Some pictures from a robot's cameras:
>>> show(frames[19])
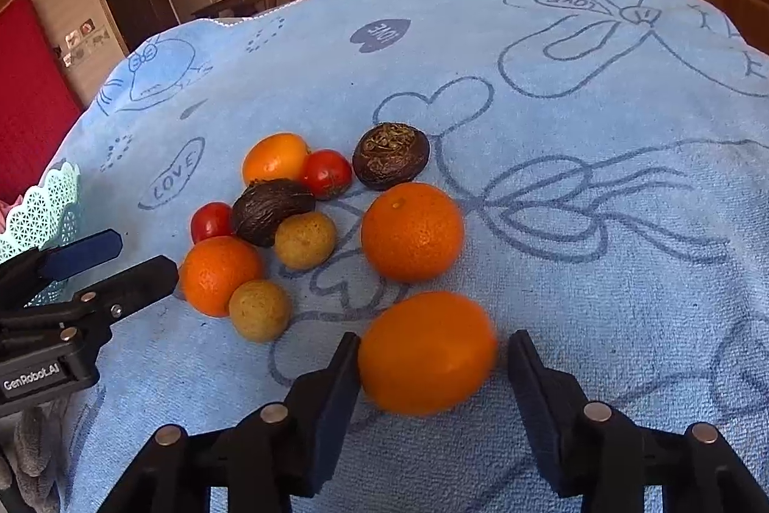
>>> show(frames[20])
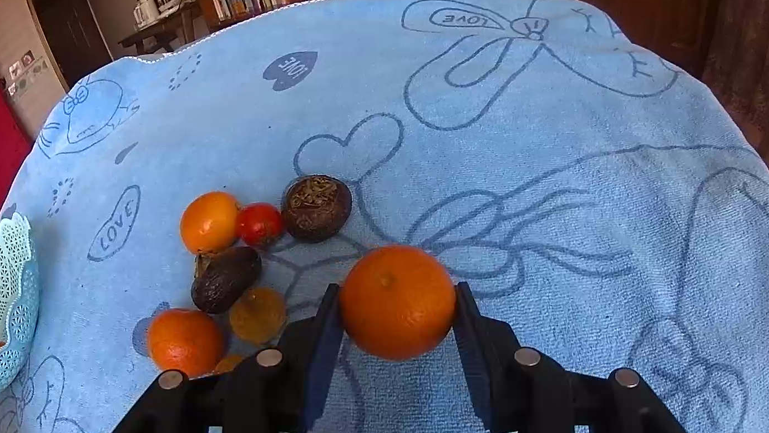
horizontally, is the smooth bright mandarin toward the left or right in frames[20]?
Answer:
Left.
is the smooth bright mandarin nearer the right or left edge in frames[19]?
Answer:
Left.
